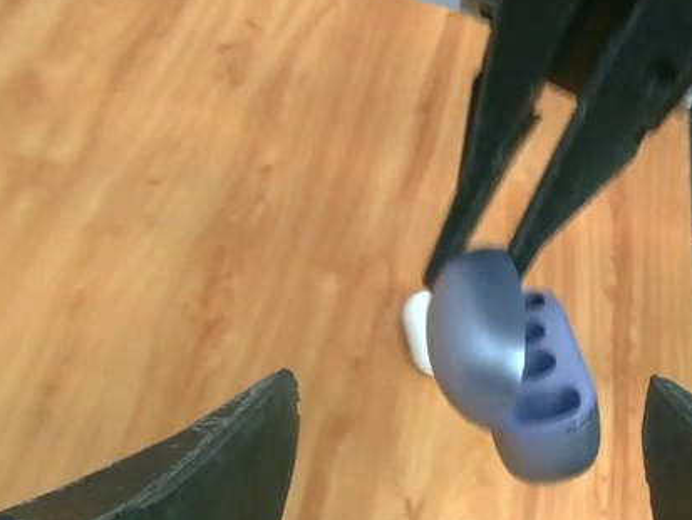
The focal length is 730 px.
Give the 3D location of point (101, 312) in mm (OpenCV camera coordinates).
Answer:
(-161, 37, 521)

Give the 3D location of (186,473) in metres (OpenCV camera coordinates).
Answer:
(-0.020, 0.027, 0.096)

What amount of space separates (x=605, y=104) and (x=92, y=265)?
44.0 cm

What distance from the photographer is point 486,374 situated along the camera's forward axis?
15.9 centimetres

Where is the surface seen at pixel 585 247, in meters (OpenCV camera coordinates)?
(0.202, -0.011, 0.591)

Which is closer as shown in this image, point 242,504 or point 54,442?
point 242,504

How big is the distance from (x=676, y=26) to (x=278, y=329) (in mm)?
401

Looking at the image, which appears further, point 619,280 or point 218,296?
point 619,280

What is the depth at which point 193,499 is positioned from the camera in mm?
96

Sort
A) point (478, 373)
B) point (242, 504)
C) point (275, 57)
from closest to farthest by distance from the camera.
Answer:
point (242, 504)
point (478, 373)
point (275, 57)

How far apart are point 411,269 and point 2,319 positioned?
0.909ft

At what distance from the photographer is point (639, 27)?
0.158 m

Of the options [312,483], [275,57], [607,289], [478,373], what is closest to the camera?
[478,373]

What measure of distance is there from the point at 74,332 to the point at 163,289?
0.205ft

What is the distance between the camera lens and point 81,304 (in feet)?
1.717

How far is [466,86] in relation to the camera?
26.92 inches

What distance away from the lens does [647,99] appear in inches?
6.60

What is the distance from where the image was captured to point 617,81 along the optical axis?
6.59 inches

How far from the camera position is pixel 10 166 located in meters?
0.582

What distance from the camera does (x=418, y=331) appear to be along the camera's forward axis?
512 mm

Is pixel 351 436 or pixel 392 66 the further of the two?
pixel 392 66

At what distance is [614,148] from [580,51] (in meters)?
0.025

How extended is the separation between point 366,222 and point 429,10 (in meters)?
0.278
